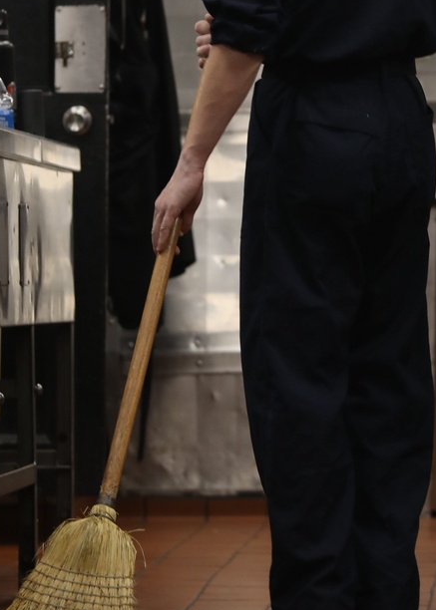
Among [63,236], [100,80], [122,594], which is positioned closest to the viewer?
[122,594]

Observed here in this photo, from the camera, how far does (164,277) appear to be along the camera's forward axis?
22.9 feet

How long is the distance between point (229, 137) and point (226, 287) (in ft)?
1.55

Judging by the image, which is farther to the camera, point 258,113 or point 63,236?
point 63,236

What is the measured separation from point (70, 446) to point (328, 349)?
1.88 metres

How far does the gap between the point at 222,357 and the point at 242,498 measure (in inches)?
17.2

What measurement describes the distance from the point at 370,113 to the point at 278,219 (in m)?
0.26

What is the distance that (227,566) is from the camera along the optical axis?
29.6 ft

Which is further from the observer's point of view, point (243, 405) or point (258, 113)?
point (243, 405)

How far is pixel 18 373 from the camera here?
774 cm

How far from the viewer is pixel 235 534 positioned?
407 inches

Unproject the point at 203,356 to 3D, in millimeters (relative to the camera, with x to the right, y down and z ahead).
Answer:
(-46, 158, 11285)

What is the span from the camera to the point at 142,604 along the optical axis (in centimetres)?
785

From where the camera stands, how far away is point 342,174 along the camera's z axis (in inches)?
260

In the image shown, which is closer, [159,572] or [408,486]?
[408,486]

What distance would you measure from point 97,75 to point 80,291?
617 mm

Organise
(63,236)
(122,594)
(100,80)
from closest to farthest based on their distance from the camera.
(122,594) < (63,236) < (100,80)

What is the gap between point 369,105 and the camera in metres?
6.65

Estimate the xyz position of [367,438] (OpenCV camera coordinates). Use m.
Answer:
(0.28, 0.25, 6.88)

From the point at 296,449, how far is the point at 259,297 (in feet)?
0.98

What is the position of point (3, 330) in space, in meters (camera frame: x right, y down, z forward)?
(-0.54, 0.06, 9.33)

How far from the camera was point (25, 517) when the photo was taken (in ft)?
26.1

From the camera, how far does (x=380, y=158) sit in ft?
21.8
